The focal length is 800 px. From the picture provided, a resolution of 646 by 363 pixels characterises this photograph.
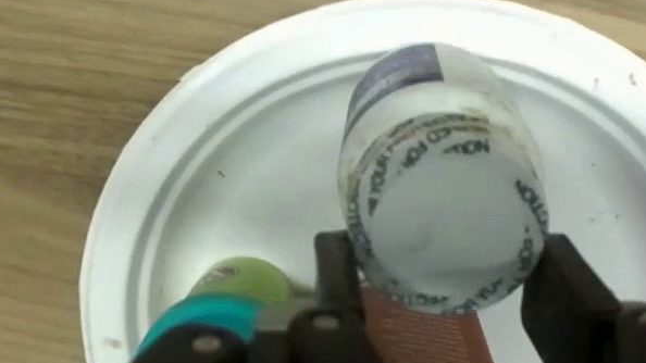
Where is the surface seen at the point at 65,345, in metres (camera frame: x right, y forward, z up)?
(-0.093, 0.286, -0.059)

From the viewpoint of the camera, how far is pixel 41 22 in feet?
0.827

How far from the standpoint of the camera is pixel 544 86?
238 mm

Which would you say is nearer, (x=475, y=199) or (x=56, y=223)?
(x=475, y=199)

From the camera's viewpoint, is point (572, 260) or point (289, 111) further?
point (289, 111)

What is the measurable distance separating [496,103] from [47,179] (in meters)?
0.159

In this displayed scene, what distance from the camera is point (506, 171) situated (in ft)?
0.533

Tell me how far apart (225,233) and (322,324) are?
0.462ft

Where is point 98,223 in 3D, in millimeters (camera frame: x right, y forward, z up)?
(-71, 251, -13)

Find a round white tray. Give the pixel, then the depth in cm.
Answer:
(633, 183), 25.5 cm

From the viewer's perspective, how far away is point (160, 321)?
221 millimetres

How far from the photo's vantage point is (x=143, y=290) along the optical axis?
25.9cm

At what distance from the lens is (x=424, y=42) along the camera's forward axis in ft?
0.752

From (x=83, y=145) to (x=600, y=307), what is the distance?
0.183 m

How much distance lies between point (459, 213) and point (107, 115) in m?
0.140

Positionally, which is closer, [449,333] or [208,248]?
[449,333]

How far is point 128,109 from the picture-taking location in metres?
0.259

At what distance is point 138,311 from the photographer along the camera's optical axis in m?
0.262
